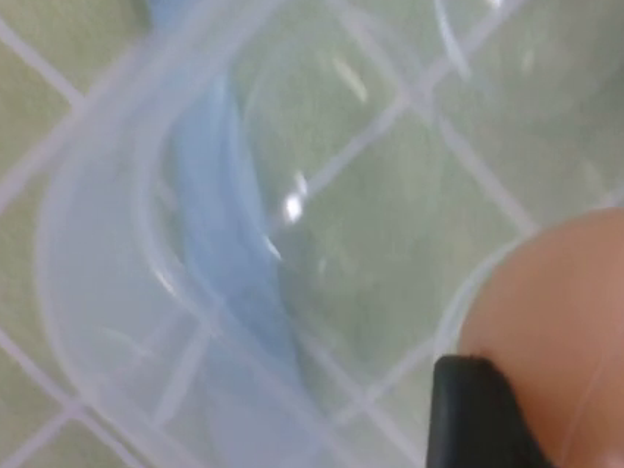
Distance of the point at (234, 170) from camera < 300 mm? -> Yep.
What's the depth to the point at (184, 82) in millimeters? No need to be exact. Digits only. -> 173
Does the camera see the point at (607, 9) from a shorter distance than the point at (53, 311)? -> Yep.
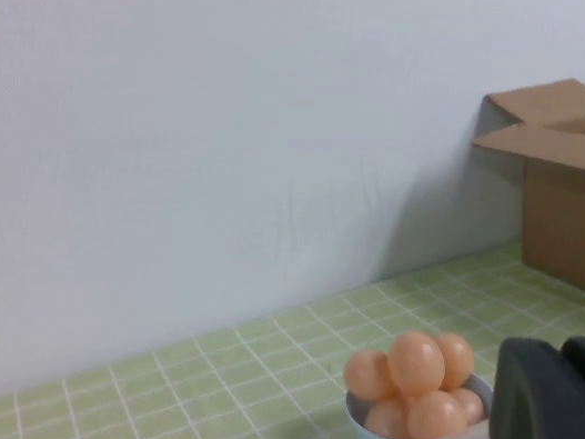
Distance of the point at (157, 216) from camera < 300 mm? -> Nope.
What's the depth to the point at (232, 341) in millimeters? No need to be exact. Digits only. -> 777
Does the camera see the point at (339, 368) from a shorter distance than the point at (393, 191)? -> Yep.
